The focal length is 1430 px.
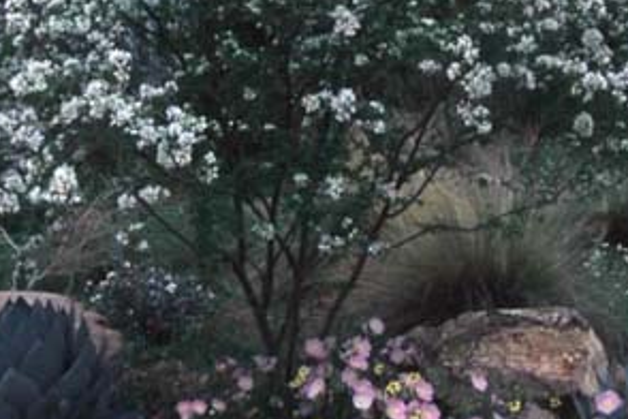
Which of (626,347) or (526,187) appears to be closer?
(526,187)

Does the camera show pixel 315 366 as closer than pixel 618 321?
Yes

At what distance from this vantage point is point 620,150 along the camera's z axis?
17.2 ft

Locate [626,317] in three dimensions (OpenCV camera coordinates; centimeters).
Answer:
(148, 51, 677)

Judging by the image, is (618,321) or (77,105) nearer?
(77,105)

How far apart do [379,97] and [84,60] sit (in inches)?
41.7

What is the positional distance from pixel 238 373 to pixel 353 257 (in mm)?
1370

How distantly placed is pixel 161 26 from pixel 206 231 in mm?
708

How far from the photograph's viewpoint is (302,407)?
5.02 m

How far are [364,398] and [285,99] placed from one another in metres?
1.09

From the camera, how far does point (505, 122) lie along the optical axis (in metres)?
5.57

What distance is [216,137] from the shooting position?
482 centimetres

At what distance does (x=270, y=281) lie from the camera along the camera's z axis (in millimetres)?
5478

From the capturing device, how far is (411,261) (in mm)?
6771

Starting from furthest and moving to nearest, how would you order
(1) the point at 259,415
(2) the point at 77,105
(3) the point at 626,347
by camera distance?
(3) the point at 626,347 > (1) the point at 259,415 > (2) the point at 77,105

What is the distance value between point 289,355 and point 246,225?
615mm

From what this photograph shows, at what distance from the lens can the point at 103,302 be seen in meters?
6.82

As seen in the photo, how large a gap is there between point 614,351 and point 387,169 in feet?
6.25

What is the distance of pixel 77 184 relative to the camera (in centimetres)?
459

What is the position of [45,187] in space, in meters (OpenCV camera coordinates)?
(-0.86, -0.07, 4.60)

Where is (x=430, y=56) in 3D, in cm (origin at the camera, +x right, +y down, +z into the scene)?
(38, -50, 467)

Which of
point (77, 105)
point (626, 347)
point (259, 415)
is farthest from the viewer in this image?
point (626, 347)

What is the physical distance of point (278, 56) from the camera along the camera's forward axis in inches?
185
